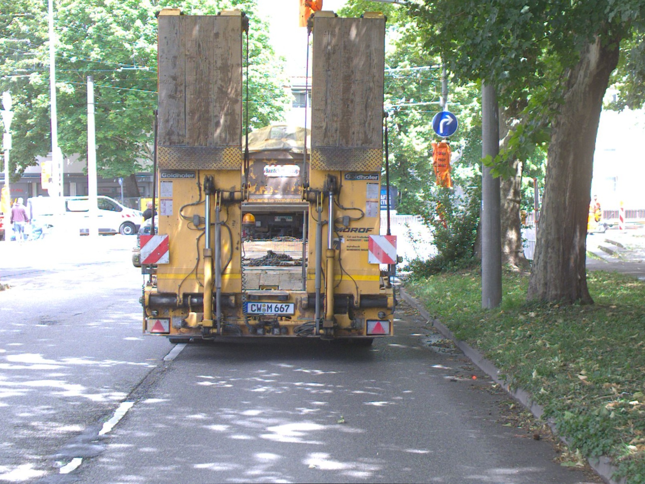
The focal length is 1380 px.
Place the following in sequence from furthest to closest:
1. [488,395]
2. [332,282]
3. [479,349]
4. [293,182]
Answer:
[293,182] → [479,349] → [332,282] → [488,395]

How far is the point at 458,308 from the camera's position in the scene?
18819mm

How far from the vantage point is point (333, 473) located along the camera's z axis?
26.7 feet

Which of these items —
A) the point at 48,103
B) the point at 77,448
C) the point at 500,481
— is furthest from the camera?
the point at 48,103

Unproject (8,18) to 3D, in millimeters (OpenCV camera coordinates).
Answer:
(-15591, -10996, 68338)

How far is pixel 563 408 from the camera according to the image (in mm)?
9810

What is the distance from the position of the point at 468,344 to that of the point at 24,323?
6313 millimetres

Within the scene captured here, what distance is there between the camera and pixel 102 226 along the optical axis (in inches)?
2414

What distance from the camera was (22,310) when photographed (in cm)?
2078

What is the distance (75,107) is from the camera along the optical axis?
200 feet

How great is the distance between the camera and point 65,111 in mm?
61818

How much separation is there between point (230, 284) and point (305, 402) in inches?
93.4

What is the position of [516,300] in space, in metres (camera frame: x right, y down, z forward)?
(2.76, 0.83, 19.72)

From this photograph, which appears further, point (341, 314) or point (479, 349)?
point (479, 349)

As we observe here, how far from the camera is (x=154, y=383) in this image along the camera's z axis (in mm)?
12469

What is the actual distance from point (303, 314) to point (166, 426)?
393 cm

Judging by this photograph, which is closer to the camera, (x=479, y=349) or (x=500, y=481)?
(x=500, y=481)

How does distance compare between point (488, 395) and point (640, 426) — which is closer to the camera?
point (640, 426)

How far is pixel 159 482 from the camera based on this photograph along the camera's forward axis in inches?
310

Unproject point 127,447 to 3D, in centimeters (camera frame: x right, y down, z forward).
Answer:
(-127, 133, 900)

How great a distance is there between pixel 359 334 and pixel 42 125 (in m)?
54.4

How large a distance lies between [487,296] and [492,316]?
13.9 ft

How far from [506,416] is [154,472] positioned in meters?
3.32
